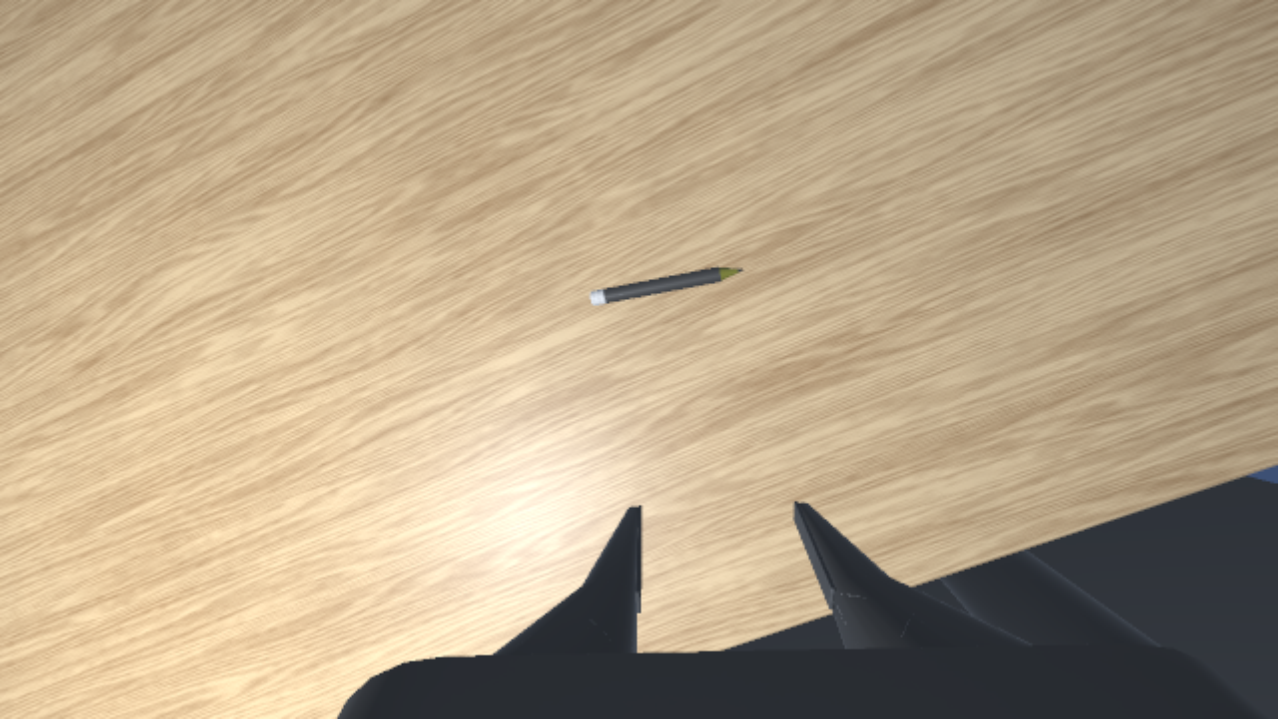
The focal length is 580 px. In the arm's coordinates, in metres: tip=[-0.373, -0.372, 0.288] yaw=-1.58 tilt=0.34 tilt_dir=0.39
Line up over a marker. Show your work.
Marker: pixel (661, 284)
Where the gripper would land: (728, 402)
Error right in the image ≈ -0.046 m
Error up in the image ≈ 0.088 m
Image right, in the arm's axes = (cos(yaw), sin(yaw)) = (cos(-1.58), sin(-1.58)) = (-0.009, -1.000)
Image up, in the arm's axes = (-sin(yaw), cos(yaw)) = (1.000, -0.009)
Move = error right × image right + error up × image up = -0.046 × (-0.009, -1.000) + 0.088 × (1.000, -0.009) = (0.088, 0.045) m
Target = tip + move = (-0.373, -0.372) + (0.088, 0.045) = (-0.285, -0.327) m
Length of the move = √(0.088² + 0.045²) = 0.099 m
Lined up to begin with (within 0.02 m)? 0.099 ≥ 0.02, so no
